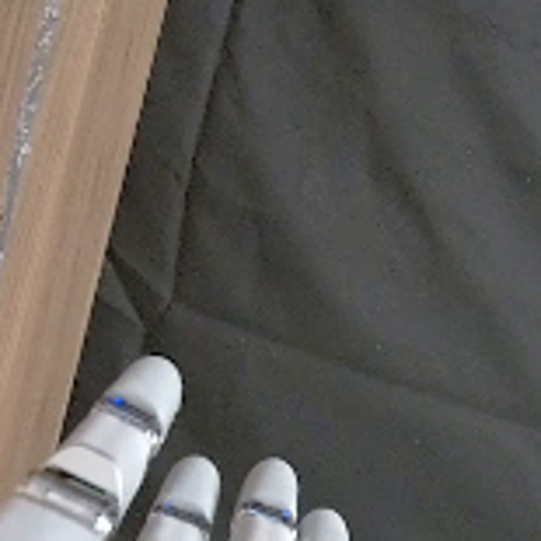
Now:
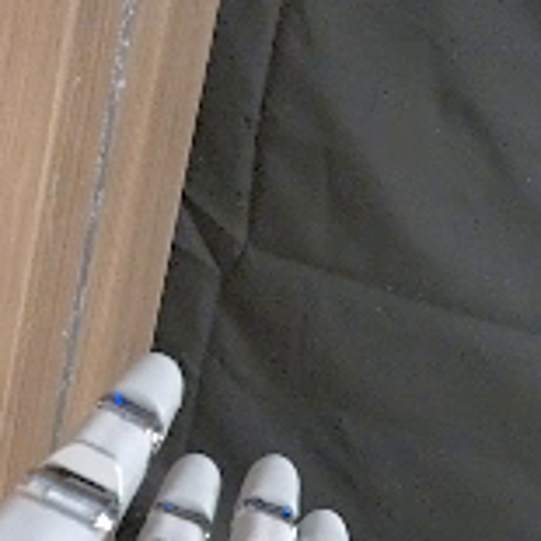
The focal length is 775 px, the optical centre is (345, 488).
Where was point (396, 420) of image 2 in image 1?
[318, 483]
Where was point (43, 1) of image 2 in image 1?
out of view
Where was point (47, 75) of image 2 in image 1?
out of view
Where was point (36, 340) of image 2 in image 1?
out of view
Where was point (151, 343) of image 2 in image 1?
[69, 395]
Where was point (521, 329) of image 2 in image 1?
[446, 398]
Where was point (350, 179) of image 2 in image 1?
[280, 242]
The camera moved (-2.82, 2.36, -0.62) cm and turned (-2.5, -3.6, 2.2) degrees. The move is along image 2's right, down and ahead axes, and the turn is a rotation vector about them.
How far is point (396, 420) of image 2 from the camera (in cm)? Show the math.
Same point in image 1: (318, 483)
Lens distortion: small, but non-square pixels can throw off triangulation
Depth: about 73.1 cm
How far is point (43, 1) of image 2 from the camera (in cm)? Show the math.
Same point in image 1: out of view, so can't triangulate
Depth: about 29.2 cm
